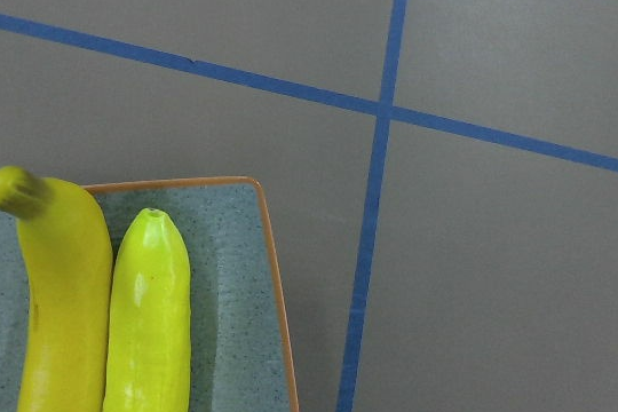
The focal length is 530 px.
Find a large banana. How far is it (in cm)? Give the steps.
Location: (148, 363)
Opposite edges: (109, 339), (190, 347)
Size in the image = sqrt((190 - 109)^2 + (347 - 339)^2) = 81 px
True size: about 3.8 cm
Depth = focal length * true size / size in the image = 530 * 3.8 / 81 = 24.9 cm
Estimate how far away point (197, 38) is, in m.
0.352
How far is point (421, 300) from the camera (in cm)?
34.8
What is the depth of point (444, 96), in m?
0.377
